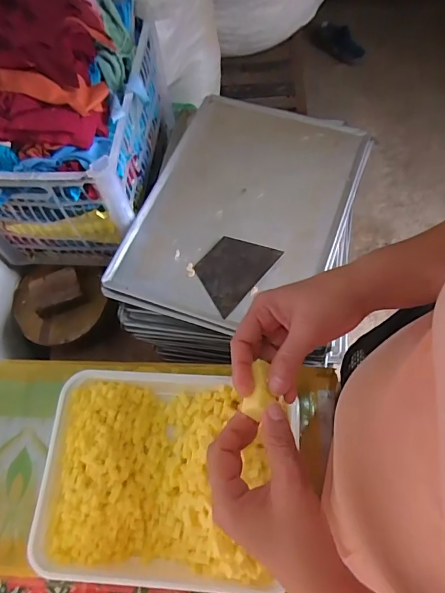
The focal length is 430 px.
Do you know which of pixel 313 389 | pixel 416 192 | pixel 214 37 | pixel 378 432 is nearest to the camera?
pixel 378 432

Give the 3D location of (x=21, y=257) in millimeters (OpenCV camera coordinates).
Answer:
(-383, -74, 847)

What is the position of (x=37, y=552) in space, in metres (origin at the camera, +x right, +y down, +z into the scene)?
(-0.204, 0.285, 0.485)

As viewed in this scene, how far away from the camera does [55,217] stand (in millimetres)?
713

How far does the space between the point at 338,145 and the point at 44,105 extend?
491 millimetres

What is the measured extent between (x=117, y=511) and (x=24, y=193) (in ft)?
1.544

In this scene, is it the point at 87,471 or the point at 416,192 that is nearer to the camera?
the point at 87,471

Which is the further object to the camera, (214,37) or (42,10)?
(214,37)

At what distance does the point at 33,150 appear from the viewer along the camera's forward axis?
625 millimetres

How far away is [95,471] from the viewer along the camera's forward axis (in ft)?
1.681

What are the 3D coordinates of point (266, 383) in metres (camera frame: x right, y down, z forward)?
(0.035, 0.067, 0.329)

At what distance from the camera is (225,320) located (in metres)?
0.641

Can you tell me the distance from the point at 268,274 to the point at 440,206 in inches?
48.04

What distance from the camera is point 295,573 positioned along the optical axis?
0.276m

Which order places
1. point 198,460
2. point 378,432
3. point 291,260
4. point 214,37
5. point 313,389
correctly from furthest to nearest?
point 214,37, point 291,260, point 313,389, point 198,460, point 378,432

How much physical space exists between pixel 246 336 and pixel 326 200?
458 millimetres

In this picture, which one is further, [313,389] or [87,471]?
[313,389]

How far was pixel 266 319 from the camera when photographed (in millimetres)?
344

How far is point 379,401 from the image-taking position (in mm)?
339

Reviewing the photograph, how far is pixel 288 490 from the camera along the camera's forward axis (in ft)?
0.945

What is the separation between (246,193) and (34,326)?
48.7 centimetres

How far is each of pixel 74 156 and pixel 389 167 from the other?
4.518ft

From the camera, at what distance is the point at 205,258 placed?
2.268 feet
